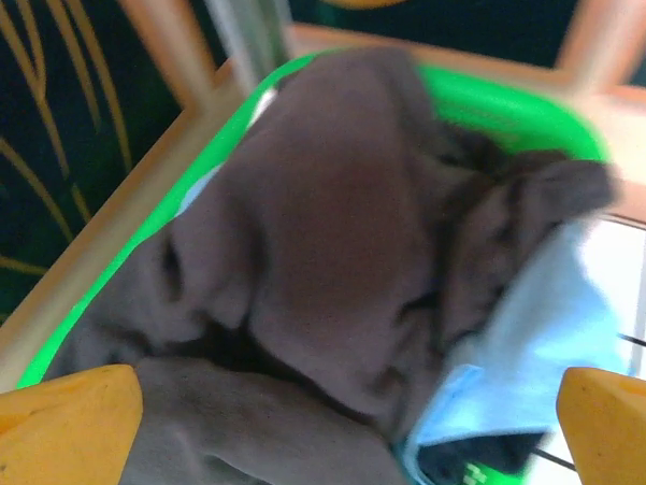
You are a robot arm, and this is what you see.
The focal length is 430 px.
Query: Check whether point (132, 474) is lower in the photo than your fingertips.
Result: Yes.
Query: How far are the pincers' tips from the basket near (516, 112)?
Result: About 279 millimeters straight-line.
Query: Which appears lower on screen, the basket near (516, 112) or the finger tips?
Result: The finger tips are lower in the picture.
